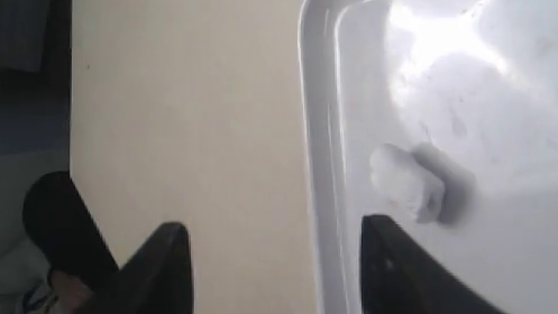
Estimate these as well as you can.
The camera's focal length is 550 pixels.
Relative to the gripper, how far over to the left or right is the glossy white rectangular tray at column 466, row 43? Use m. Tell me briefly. 0.063 m right, more or less.
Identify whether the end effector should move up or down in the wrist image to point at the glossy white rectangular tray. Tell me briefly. Needs to go up.
